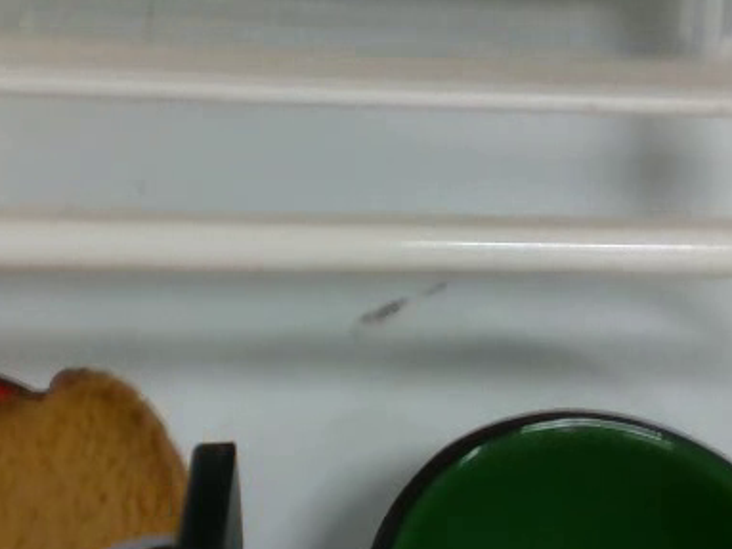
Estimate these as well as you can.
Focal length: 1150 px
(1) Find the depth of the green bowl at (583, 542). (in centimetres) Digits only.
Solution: 41.1
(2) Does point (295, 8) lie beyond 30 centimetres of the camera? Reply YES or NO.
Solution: YES
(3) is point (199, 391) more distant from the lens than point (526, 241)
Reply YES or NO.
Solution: YES
